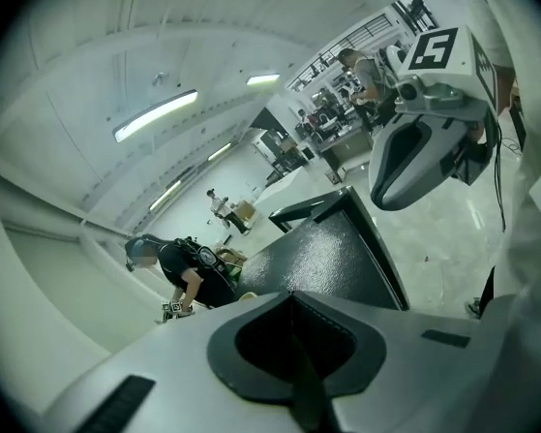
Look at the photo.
Question: whether point x=156, y=191 is farther from the viewer than point x=262, y=285
[1] No
[2] Yes
Answer: 2

Question: whether point x=245, y=256 is farther from the viewer than point x=173, y=128
[1] No
[2] Yes
Answer: 2

Question: whether point x=411, y=168 is farther from the viewer than point x=340, y=152
[1] Yes
[2] No
Answer: 2

Question: Along the viewing direction, how far away is point x=237, y=205?
[1] 2.74 m
[2] 5.22 m
Answer: 2

